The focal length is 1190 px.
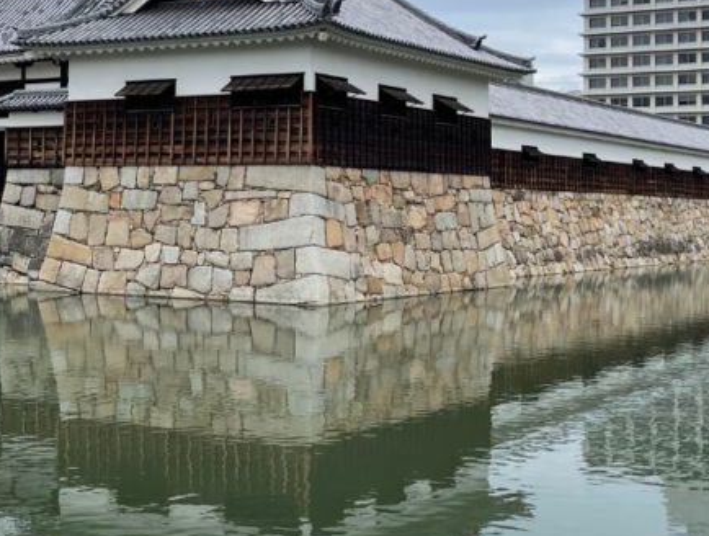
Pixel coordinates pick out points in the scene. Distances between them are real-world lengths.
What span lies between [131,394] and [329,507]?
490 cm

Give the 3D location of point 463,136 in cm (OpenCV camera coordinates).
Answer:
(259, -318, 2899)

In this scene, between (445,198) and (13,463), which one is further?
(445,198)

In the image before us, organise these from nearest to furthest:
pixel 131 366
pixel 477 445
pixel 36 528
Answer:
1. pixel 36 528
2. pixel 477 445
3. pixel 131 366

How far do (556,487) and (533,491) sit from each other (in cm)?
25

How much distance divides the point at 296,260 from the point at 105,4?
11.8 m

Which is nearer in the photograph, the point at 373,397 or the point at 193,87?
the point at 373,397

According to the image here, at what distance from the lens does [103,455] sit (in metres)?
10.7

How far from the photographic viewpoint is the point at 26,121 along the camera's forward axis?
92.5ft

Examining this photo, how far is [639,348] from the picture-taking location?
63.5ft

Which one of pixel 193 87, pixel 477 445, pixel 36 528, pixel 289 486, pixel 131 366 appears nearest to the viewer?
pixel 36 528

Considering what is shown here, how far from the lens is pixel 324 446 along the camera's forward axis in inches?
445

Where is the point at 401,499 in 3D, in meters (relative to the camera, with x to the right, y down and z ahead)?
(0.35, 1.81, 9.77)

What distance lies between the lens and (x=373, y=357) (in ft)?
55.4

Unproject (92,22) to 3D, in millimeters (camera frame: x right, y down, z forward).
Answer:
(-5857, -5487, 25976)

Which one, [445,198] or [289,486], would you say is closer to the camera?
[289,486]

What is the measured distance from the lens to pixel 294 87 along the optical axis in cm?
2311

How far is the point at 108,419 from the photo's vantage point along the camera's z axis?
1230 cm

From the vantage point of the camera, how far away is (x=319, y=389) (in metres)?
14.3

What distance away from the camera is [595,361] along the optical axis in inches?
696

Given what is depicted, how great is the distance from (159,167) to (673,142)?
82.1ft

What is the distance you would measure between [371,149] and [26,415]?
13683 millimetres

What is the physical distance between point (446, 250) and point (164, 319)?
349 inches
